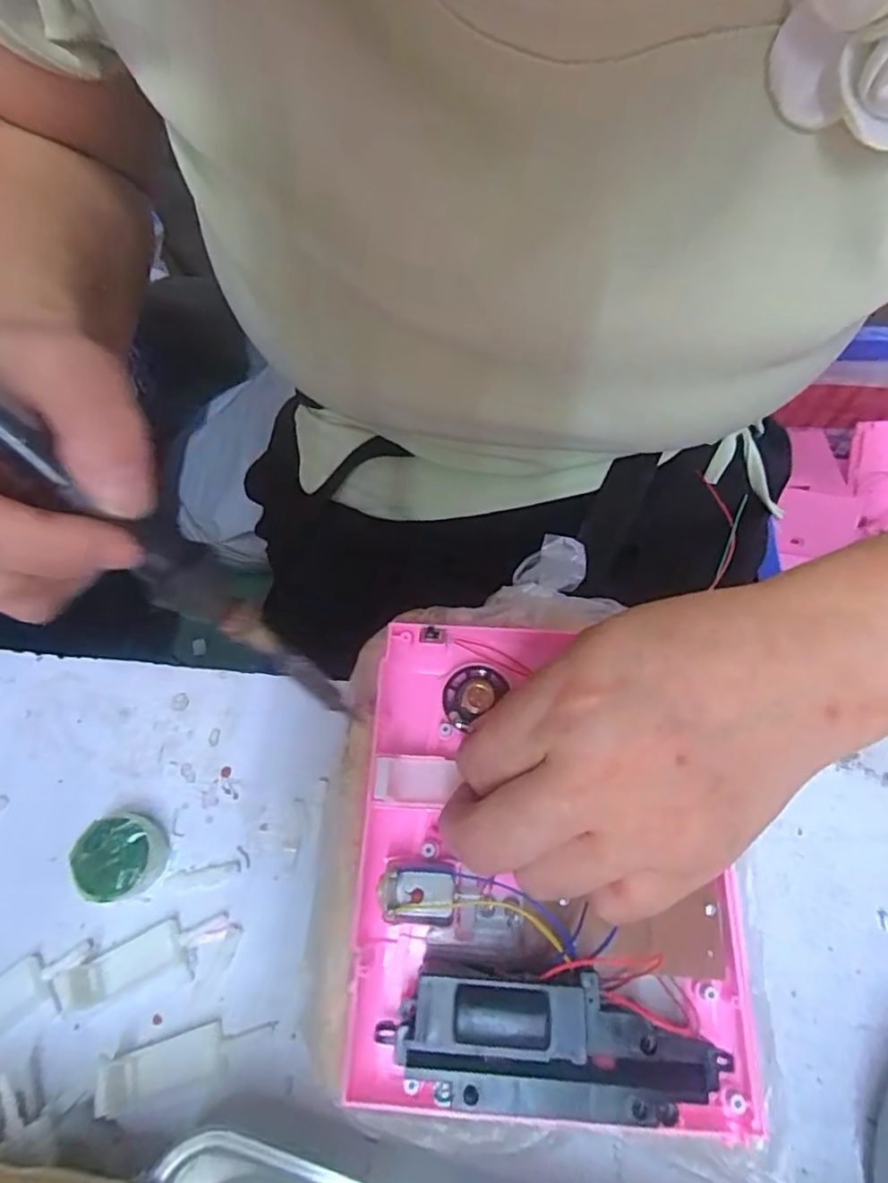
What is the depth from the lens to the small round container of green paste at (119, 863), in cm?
25.1
